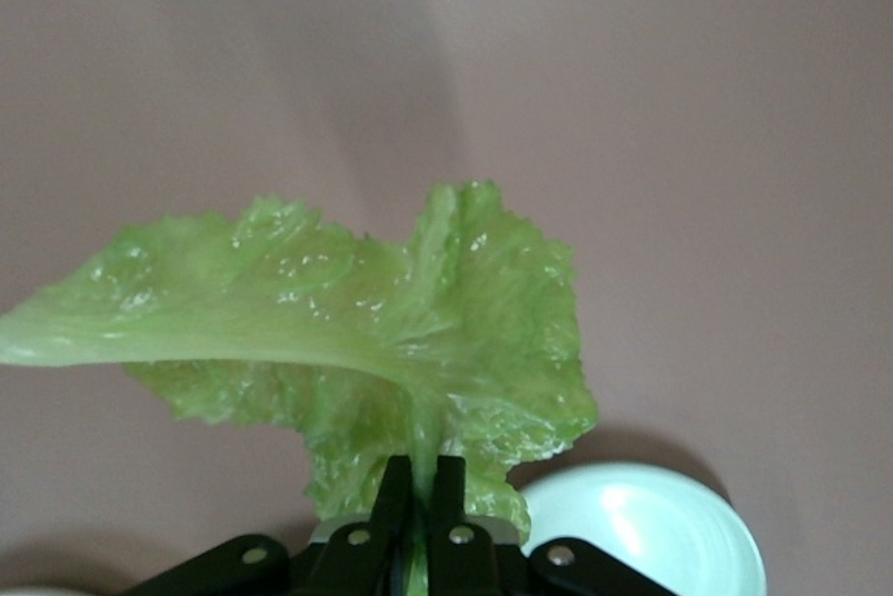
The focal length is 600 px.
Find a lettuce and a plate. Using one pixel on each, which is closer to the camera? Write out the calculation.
Lettuce: pixel (424, 347), depth ≈ 13.6 cm
Plate: pixel (644, 513), depth ≈ 39.1 cm
Depths: 13.6 < 39.1
Closer: lettuce
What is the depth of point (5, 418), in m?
0.390
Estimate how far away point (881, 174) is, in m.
0.345
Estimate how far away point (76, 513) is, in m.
0.407
